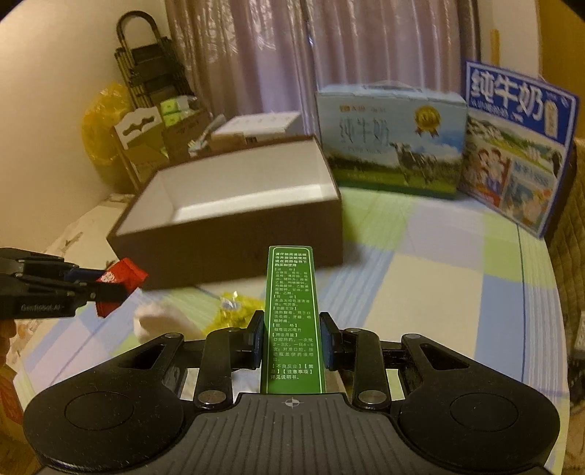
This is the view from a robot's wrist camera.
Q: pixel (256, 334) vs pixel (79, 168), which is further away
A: pixel (79, 168)
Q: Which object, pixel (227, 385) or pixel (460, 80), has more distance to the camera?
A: pixel (460, 80)
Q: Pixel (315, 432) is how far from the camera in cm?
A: 4.7 centimetres
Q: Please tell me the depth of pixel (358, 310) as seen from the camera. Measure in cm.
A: 33.7 centimetres
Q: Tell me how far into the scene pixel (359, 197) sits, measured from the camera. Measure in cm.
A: 52.4 centimetres
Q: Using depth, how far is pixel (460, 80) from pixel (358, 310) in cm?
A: 121.9 centimetres
